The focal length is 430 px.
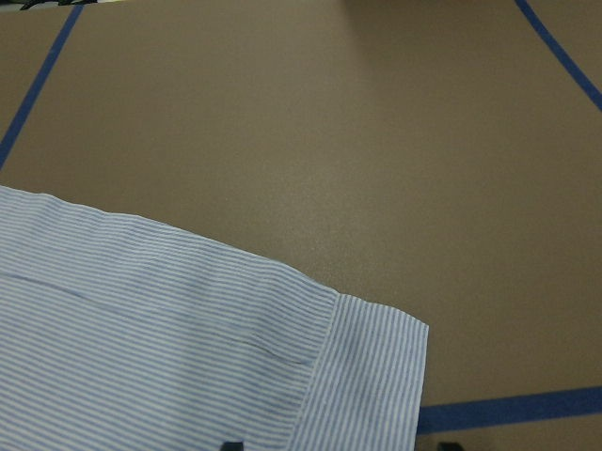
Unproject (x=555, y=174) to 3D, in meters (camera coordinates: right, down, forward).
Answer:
(0.147, -0.029, 0.253)

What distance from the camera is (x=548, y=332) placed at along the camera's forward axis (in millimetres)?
193

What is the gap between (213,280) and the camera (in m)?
0.22

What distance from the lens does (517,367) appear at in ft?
0.60

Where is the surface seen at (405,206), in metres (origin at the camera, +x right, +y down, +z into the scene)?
(0.058, -0.010, 0.242)

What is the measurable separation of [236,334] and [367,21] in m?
0.30

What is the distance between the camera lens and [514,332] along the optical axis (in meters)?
0.19

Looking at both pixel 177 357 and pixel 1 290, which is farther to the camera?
pixel 1 290

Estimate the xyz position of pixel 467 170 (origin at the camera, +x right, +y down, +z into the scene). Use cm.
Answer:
(9.8, -3.2, 25.8)

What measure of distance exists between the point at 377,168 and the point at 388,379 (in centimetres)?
12.7

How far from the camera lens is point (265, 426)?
0.571ft

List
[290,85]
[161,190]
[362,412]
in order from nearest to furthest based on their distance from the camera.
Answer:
[362,412] < [161,190] < [290,85]

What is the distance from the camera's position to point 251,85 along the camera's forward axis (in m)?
0.32

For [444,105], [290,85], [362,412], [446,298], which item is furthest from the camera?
[290,85]

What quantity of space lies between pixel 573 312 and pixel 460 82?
183 millimetres

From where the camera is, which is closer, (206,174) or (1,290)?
(1,290)

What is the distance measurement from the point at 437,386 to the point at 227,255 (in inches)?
4.63

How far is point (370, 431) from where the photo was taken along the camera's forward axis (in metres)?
0.17

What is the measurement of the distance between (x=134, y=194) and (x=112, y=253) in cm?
4.2

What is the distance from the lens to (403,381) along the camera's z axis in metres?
0.18

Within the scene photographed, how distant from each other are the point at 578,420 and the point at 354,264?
4.40 inches

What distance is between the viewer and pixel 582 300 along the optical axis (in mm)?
202

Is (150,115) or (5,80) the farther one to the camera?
(5,80)
